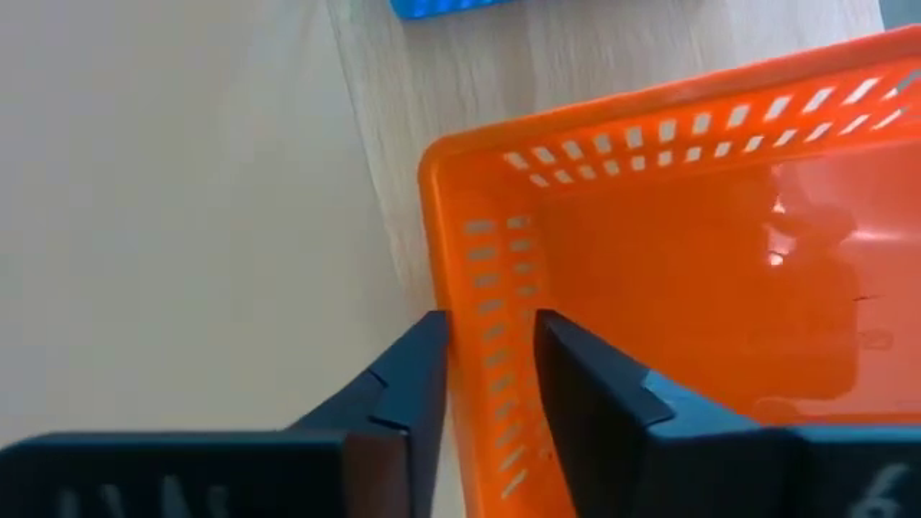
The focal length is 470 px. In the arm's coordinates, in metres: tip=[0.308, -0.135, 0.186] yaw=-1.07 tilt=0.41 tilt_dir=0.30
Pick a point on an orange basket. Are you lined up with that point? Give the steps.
Orange basket: pixel (677, 245)
Going straight down, the gripper lands at: (497, 336)
Offset right in the image ≈ 0.074 m
Offset up in the image ≈ 0.027 m
Image right, in the arm's axes = (cos(yaw), sin(yaw)) = (cos(-1.07), sin(-1.07)) = (0.480, -0.877)
Image up, in the arm's axes = (-sin(yaw), cos(yaw)) = (0.877, 0.480)
Move = offset right · image right + offset up · image up = 0.074 · (0.480, -0.877) + 0.027 · (0.877, 0.480) = (0.059, -0.052) m
Goal = tip + move = (0.308, -0.135) + (0.059, -0.052) = (0.367, -0.187) m
Length of the move = √(0.059² + (-0.052)²) = 0.079 m
Lined up (within 0.02 m)? 0.079 ≥ 0.02, so no
